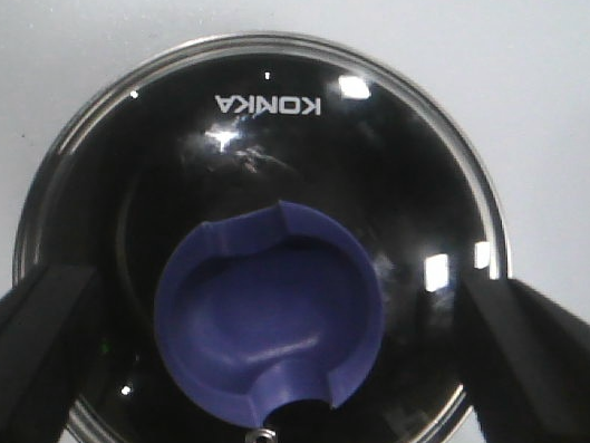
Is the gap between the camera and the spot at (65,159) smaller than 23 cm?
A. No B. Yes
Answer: B.
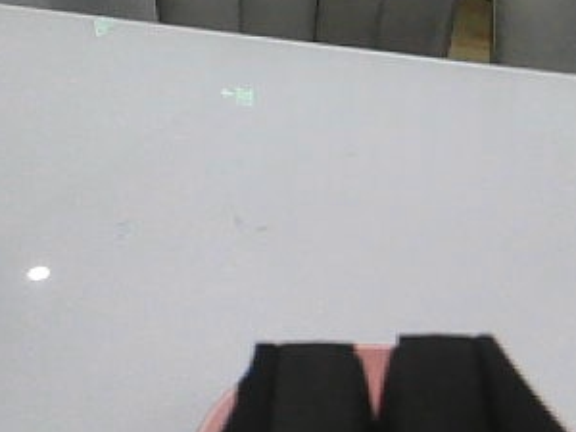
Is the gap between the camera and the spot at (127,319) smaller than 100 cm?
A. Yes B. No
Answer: A.
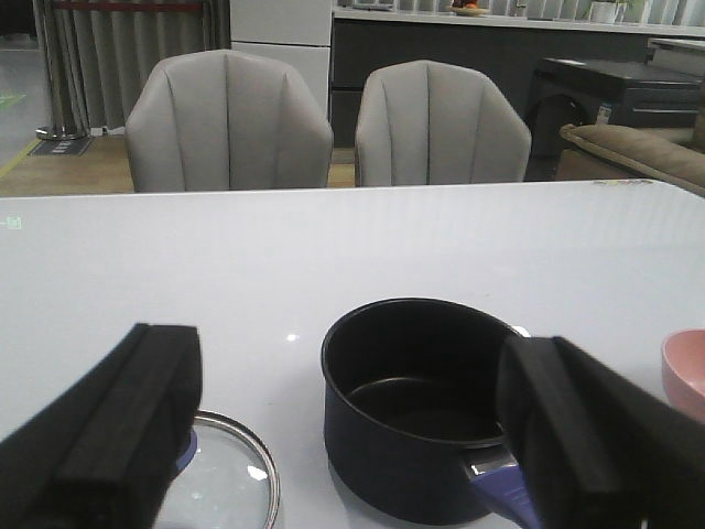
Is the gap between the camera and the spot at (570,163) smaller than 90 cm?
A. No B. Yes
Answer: A.
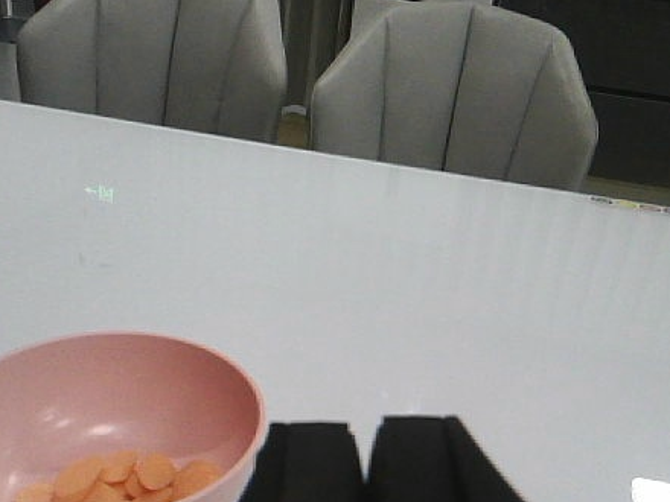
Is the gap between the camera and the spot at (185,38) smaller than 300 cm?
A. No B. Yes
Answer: B.
